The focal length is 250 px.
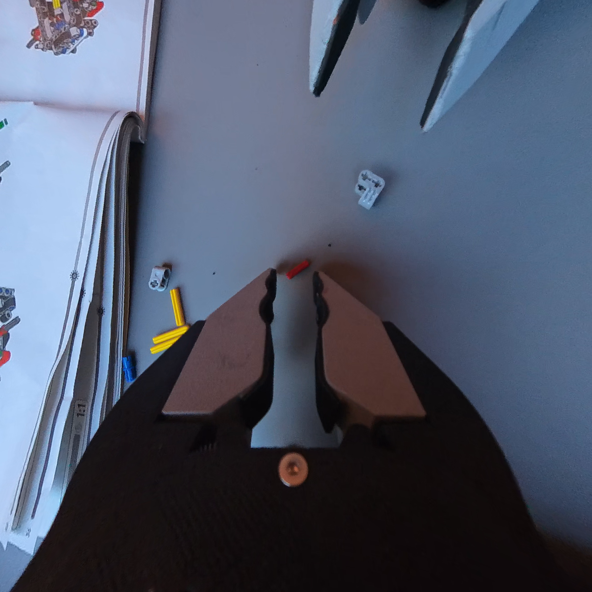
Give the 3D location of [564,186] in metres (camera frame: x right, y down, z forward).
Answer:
(0.161, -0.065, 0.148)

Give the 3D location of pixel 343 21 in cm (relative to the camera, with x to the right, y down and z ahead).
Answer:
(1.6, -9.5, 8.6)

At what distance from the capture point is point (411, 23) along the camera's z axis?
162 mm

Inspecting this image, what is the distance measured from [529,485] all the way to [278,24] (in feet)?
1.062

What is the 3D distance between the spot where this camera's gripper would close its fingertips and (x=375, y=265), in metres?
0.049

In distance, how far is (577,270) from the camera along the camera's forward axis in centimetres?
14.5

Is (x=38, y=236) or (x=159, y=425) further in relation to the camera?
(x=38, y=236)

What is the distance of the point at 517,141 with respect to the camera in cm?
15.2

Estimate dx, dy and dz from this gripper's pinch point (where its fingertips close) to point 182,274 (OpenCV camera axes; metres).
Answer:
(-0.073, 0.001, 0.009)

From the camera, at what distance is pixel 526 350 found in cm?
14.3

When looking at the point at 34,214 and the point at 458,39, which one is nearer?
the point at 458,39

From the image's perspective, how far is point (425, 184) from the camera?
0.155 metres

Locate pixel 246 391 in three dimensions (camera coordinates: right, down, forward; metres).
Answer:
(-0.014, 0.026, 0.069)

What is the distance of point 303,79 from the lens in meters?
0.165

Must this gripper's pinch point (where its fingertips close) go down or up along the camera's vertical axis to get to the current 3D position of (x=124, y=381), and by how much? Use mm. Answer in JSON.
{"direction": "down", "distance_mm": 70}

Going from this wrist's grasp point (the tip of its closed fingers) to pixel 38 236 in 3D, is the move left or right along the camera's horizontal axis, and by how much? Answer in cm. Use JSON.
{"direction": "left", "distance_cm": 15.4}

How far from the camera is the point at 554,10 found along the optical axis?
156 mm

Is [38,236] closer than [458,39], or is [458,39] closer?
[458,39]

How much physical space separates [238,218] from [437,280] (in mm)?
130

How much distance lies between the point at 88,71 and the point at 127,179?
0.300 feet

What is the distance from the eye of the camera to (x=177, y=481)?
48mm

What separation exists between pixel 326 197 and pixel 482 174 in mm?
96

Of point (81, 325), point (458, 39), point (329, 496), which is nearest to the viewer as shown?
point (329, 496)

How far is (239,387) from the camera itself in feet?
0.230

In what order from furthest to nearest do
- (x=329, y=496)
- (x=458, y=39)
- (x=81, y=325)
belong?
(x=81, y=325), (x=458, y=39), (x=329, y=496)

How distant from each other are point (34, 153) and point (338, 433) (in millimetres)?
253

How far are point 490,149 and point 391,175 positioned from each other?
0.061 m
